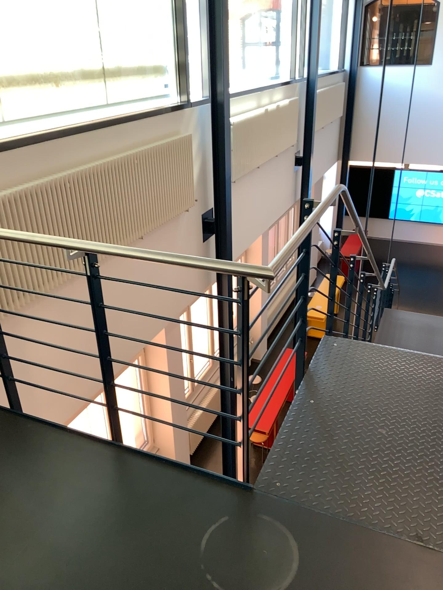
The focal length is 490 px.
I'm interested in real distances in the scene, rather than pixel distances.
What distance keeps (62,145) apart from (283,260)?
244 centimetres

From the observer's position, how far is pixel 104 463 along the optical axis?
6.97ft

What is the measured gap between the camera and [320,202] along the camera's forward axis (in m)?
2.32

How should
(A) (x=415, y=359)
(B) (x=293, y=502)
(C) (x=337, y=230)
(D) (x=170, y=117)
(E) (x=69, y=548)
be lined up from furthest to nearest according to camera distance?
(D) (x=170, y=117), (C) (x=337, y=230), (A) (x=415, y=359), (B) (x=293, y=502), (E) (x=69, y=548)

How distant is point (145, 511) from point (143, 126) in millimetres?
3402

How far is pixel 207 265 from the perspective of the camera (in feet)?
5.27

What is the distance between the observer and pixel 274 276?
164 centimetres

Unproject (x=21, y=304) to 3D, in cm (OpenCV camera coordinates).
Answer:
(-119, 9, 291)

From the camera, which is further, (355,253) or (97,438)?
(355,253)

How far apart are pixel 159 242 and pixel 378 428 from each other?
9.77ft

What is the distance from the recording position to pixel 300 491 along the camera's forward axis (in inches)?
77.3

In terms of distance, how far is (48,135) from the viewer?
3385 mm

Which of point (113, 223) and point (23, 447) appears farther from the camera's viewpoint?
point (113, 223)

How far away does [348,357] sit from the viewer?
281cm

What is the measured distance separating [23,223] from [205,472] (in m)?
1.95

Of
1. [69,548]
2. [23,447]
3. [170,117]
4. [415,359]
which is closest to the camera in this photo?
[69,548]

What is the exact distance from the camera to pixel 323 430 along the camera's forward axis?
227 cm

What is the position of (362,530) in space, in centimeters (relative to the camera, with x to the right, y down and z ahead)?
(52, 89, 180)

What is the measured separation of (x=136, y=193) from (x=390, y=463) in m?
3.04

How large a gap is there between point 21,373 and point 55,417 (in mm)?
531

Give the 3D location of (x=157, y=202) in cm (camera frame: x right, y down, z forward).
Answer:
(-60, -80, 457)

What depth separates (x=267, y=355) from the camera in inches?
82.8

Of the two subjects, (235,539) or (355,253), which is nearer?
(235,539)
